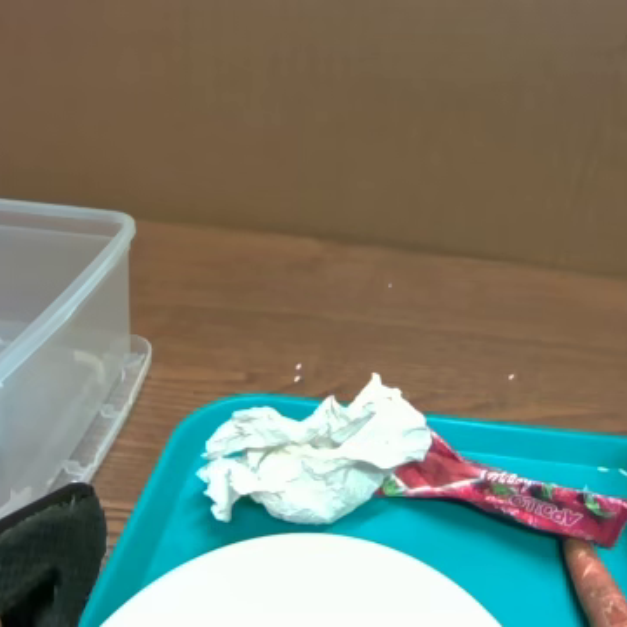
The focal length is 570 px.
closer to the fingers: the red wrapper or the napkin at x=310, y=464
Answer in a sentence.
When the red wrapper and the napkin are compared by distance to the fingertips, the closer is the napkin.
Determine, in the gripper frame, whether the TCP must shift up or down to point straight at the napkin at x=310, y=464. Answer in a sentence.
In the end effector's frame, the vertical direction toward the napkin at x=310, y=464 is down.
